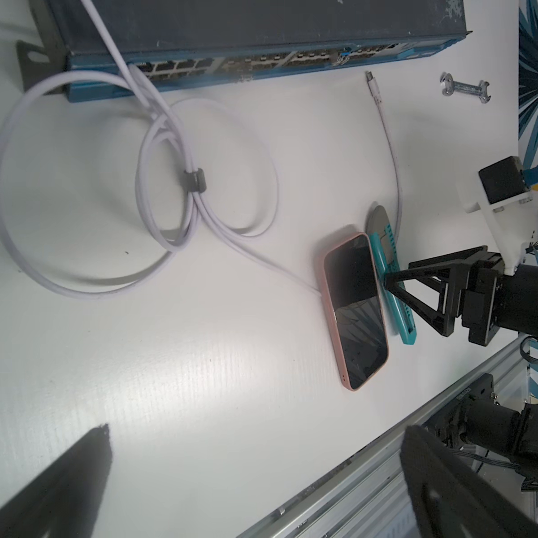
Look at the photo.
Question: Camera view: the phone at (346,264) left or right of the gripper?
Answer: right

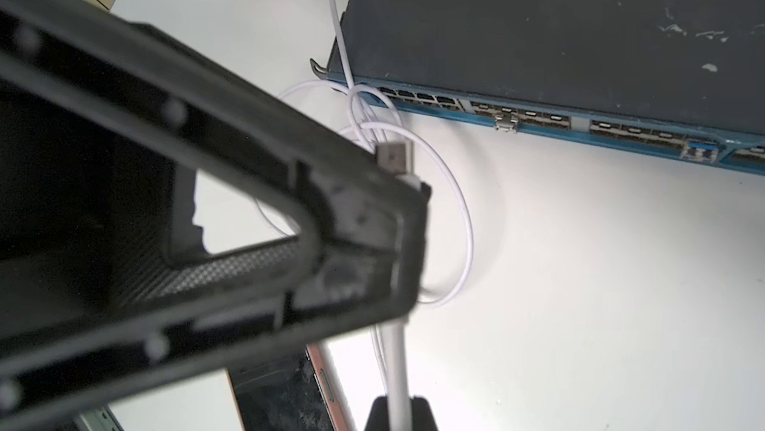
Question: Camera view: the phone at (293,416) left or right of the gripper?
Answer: left

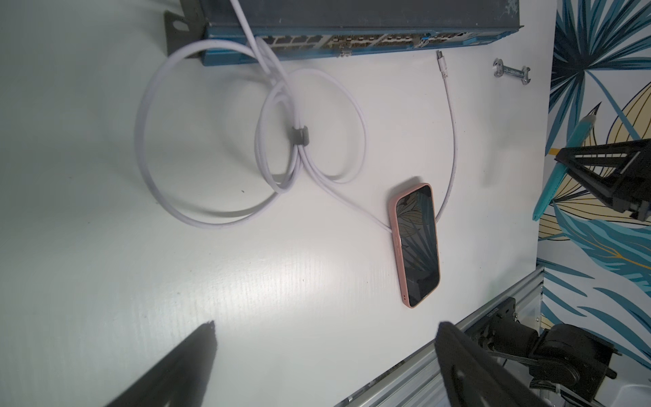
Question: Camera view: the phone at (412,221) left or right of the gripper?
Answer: right

